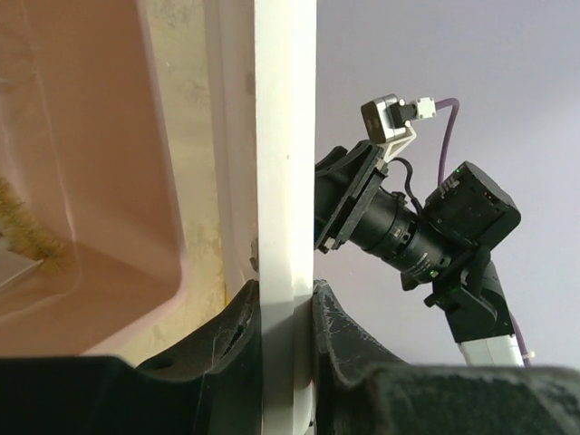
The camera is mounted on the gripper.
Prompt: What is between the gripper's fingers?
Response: A long white bar-like object

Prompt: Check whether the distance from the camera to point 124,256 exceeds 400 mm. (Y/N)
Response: N

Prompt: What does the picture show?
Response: A gripper holds a long white object, with a pinkish-brown container on the left and a black robot arm on the right.

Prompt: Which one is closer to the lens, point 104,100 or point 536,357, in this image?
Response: Looks like point 104,100.

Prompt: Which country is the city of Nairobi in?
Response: Kenya

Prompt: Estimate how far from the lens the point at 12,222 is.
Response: Its depth is about 319 mm.

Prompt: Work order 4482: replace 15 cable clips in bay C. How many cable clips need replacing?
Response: The work order calls for 15 cable clips.

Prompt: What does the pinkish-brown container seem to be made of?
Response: It seems to be made of plastic.

